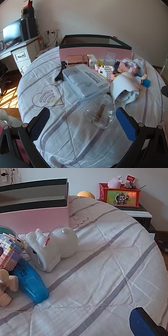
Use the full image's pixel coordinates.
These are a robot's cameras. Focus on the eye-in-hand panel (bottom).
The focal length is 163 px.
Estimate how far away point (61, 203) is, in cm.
26.4
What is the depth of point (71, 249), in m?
0.217
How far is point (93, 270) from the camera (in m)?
0.203
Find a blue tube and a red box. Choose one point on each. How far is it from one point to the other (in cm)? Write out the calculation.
Blue tube: pixel (31, 280), depth ~ 17.9 cm
Red box: pixel (119, 194), depth ~ 117.9 cm
Offset in the image plane ~ 76.8 cm
Depth offset = 117.9 - 17.9 = 100.0 cm
Distance = sqrt(offset in the image plane**2 + depth offset**2) = sqrt(76.8**2 + 100.0**2) = 126.1 cm
